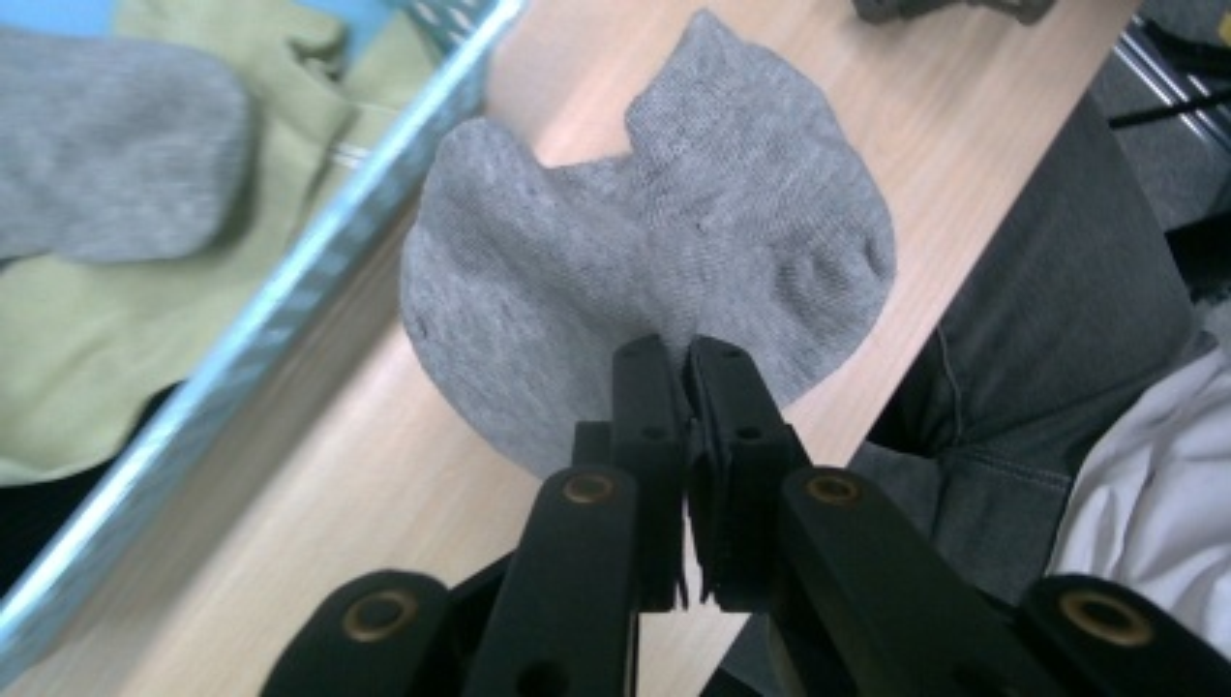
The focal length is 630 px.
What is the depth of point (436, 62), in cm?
22.7
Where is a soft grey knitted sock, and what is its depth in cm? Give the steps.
Location: (126, 123)
Edge pixels: (124, 42), (124, 259)
Span in pixels = 259 − 42 = 217 px
True span ≈ 7.4 cm
Distance from the camera = focal length × true span / span in pixels = 630 × 7.4 / 217 = 21.5 cm
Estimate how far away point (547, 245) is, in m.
0.122
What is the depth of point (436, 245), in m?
0.141
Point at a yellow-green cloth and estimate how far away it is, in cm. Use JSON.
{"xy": [108, 326], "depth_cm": 21.1}
